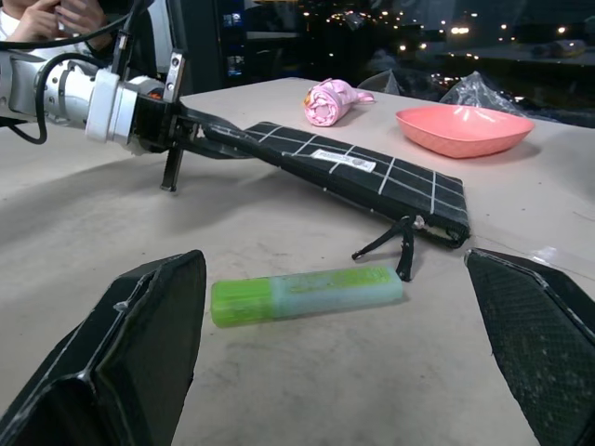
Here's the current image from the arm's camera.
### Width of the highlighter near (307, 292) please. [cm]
2.5

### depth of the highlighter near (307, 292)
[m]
0.215

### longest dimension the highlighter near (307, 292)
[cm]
11.3

